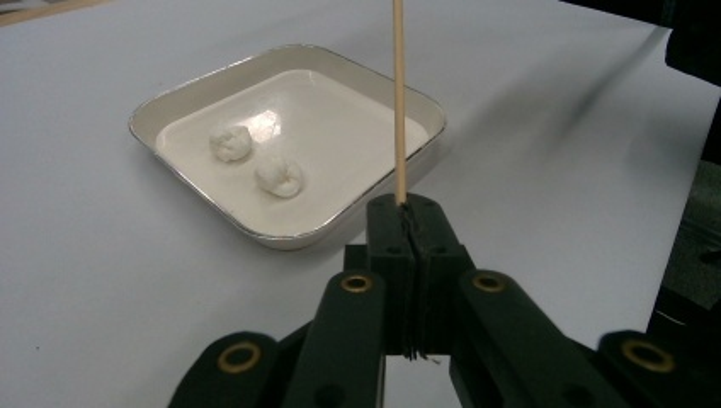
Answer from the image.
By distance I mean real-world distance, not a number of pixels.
Q1. Measure how far pixel [278, 334] and pixel [41, 106] are from each other. Tell me briefly.
A1. Straight-line distance, pixel [278, 334] to pixel [41, 106]: 238mm.

Q2. How far away from the viewer does pixel [41, 106] sit? Tell me briefly.
A2. By my estimate, pixel [41, 106] is 248mm from the camera.

Q3. distance pixel [579, 334] and pixel [172, 34]
Tell me briefly.
A3. Straight-line distance, pixel [579, 334] to pixel [172, 34]: 377mm.

